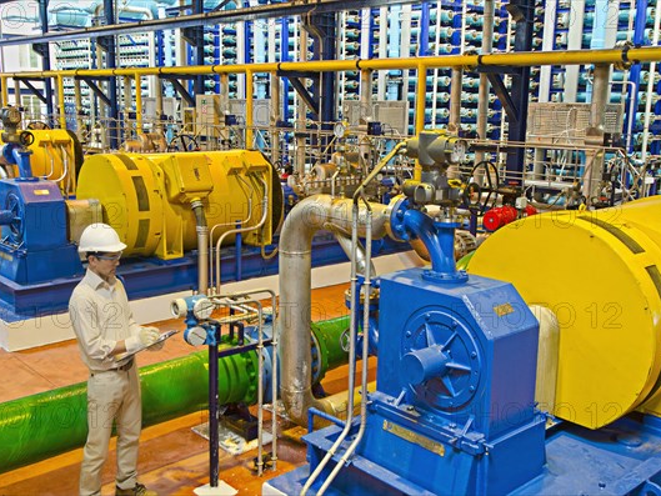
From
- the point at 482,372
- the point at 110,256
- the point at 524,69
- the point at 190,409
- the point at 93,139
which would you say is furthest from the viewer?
the point at 93,139

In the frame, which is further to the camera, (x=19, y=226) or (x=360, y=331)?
(x=19, y=226)

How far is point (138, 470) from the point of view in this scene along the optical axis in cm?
421

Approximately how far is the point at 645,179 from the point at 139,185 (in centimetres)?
562

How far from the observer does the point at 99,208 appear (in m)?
6.87

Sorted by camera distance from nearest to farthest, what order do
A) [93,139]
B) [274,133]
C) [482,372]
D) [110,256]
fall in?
[482,372] → [110,256] → [274,133] → [93,139]

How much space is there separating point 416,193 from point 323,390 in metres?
2.45

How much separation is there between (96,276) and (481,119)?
23.3 feet

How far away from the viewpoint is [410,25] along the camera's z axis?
13.7m

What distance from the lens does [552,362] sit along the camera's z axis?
133 inches

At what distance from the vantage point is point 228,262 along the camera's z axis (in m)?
7.77

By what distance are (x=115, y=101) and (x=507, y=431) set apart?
15360mm

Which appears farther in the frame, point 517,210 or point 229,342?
point 517,210

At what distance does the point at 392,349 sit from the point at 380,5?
7696mm

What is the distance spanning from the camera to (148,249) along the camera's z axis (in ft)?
23.9

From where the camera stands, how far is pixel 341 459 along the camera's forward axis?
10.4 feet

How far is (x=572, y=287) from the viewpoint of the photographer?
3.36 meters

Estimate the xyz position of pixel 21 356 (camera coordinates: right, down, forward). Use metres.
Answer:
(-2.61, 0.92, 6.02)

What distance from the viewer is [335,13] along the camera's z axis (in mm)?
11025

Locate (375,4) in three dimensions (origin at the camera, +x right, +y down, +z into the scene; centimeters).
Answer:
(61, -332, 975)

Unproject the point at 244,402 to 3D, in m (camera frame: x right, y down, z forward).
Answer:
(-0.55, 0.99, 4.57)

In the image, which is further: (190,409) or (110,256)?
(190,409)

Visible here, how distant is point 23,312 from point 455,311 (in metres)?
4.74
